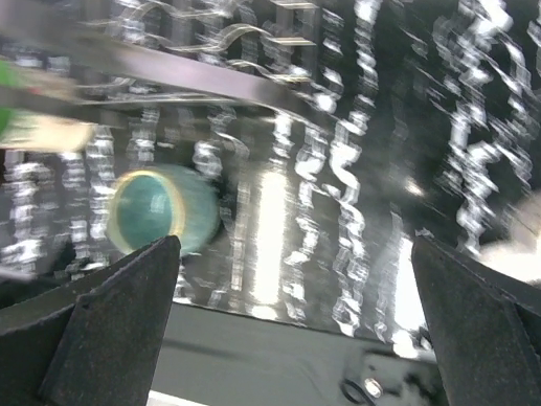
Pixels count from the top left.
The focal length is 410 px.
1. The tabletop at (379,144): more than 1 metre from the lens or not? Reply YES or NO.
NO
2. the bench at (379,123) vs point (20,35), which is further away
The bench at (379,123)
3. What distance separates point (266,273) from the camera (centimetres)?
Roughly 48.6 centimetres
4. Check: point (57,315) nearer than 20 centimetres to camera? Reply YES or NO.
YES
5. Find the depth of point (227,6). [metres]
Roughly 0.491 metres
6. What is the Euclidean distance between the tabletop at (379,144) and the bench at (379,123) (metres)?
Roughly 0.023 metres
